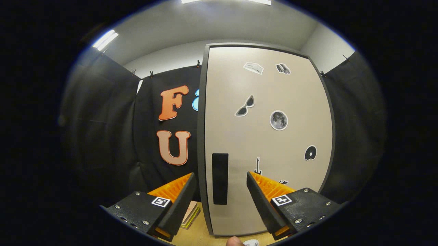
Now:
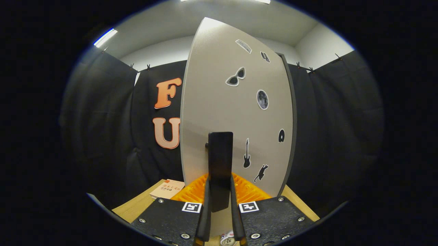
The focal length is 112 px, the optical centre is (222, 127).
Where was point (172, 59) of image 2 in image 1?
[177, 66]
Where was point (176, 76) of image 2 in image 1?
[181, 83]
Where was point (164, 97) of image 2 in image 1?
[169, 107]
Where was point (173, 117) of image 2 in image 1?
[180, 130]
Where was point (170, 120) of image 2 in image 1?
[177, 134]
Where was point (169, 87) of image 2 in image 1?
[175, 96]
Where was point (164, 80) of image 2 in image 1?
[168, 88]
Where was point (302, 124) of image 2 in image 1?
hidden
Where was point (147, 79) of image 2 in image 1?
[151, 87]
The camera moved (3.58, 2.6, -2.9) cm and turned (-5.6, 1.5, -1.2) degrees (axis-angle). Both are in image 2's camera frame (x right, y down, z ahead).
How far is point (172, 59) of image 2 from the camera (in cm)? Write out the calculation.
Match in image 1: (177, 66)
Lens distortion: too large to triangulate
Depth by eye ≈ 91.5 cm
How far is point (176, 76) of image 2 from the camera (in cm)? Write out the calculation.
Match in image 1: (181, 83)
Lens distortion: too large to triangulate
Depth by eye ≈ 82.0 cm
